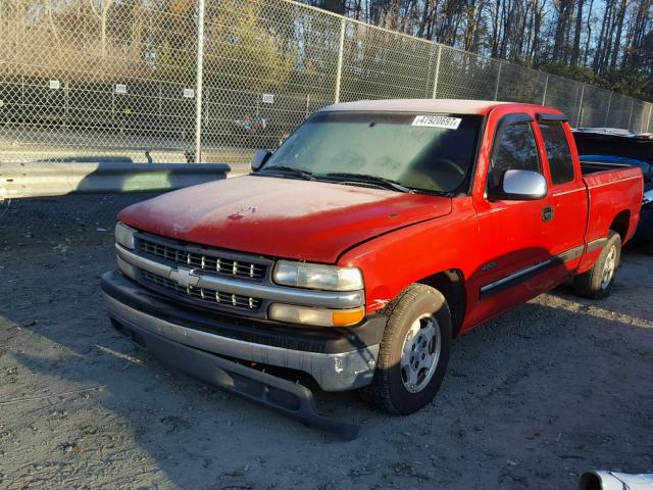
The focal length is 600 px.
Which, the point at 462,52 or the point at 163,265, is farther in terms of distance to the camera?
the point at 462,52

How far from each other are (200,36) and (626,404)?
615cm

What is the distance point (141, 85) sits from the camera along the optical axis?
23.9ft

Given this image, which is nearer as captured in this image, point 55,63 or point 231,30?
point 55,63

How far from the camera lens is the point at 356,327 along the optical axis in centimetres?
304

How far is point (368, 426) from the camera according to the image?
340 cm

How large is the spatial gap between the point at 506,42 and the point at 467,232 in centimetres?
4532

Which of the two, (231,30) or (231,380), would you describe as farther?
(231,30)

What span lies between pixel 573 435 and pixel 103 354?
10.0 ft

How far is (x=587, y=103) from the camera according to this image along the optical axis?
19.7 m

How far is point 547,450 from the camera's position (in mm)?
3271

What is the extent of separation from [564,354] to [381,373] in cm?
216

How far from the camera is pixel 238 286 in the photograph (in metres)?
3.06

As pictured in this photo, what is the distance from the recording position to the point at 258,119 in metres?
8.84

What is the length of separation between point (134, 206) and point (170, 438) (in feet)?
4.95

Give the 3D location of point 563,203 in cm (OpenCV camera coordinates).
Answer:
(192, -33, 485)

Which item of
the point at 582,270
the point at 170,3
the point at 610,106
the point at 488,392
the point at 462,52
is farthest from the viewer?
the point at 610,106

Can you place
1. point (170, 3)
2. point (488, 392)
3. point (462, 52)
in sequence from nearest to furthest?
point (488, 392), point (170, 3), point (462, 52)

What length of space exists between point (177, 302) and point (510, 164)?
2541 millimetres

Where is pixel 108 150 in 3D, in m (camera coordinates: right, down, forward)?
(-2.75, -1.19, 7.56)

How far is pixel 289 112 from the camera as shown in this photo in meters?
9.18

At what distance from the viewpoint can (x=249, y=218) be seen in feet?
10.7

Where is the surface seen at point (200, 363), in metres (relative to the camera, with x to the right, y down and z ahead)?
(-0.67, 0.63, 3.19)
